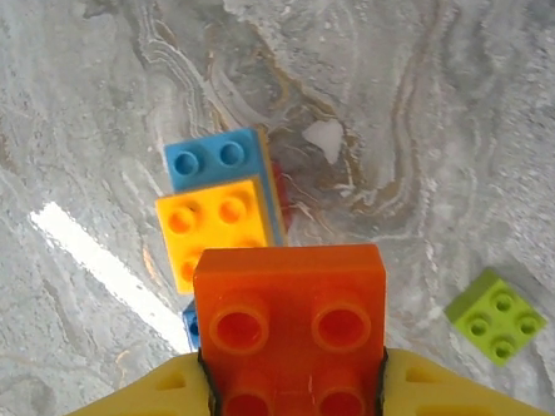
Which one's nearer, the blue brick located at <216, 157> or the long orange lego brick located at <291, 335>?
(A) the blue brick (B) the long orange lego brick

B

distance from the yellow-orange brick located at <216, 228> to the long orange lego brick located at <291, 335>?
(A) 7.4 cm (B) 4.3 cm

A

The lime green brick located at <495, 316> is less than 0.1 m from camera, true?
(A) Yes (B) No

B

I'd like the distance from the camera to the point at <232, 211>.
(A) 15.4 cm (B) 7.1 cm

A

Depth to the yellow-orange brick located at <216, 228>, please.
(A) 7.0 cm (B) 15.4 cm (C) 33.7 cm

B

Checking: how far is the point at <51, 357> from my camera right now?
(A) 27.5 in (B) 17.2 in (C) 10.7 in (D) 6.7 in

C

